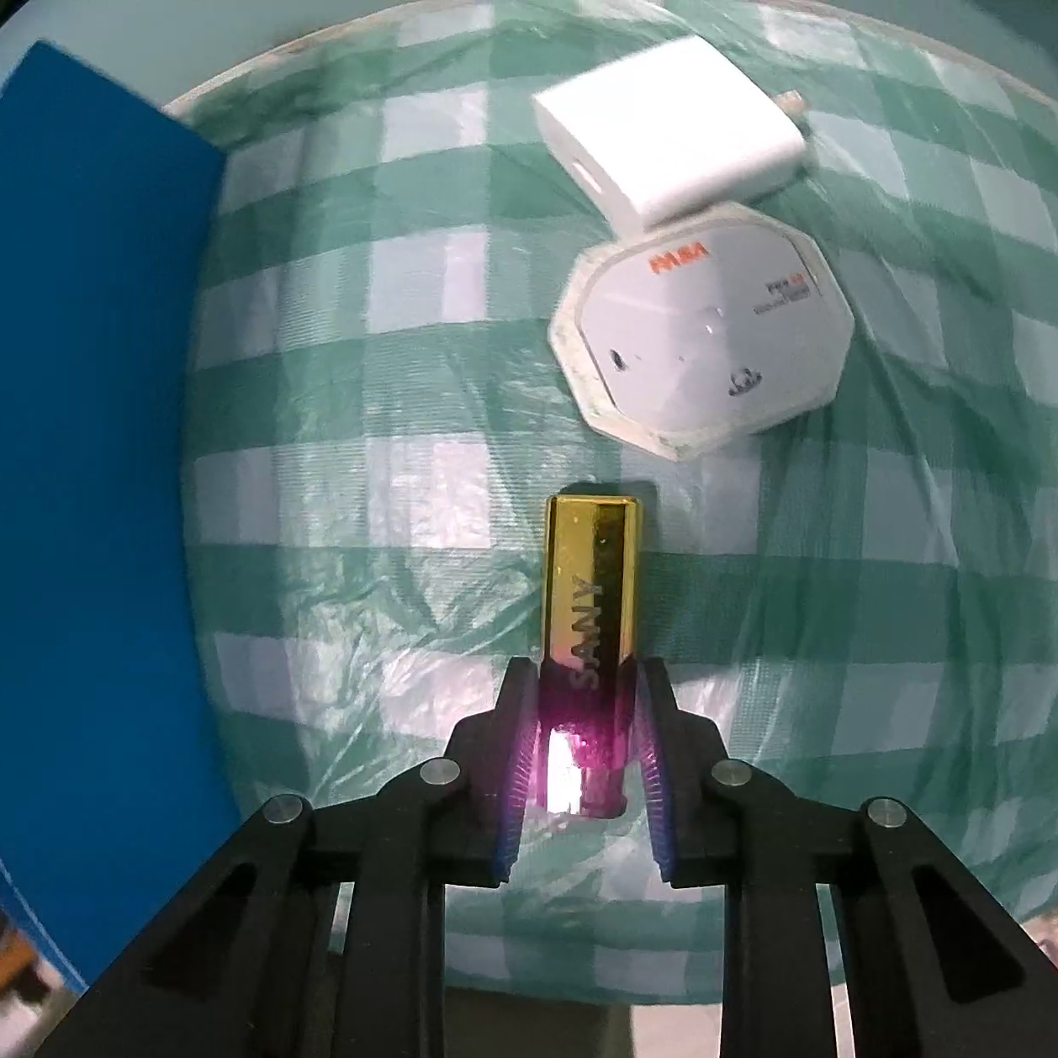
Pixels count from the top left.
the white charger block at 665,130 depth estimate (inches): 4
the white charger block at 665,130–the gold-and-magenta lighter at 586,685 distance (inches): 5
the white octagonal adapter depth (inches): 4
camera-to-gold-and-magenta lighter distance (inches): 4
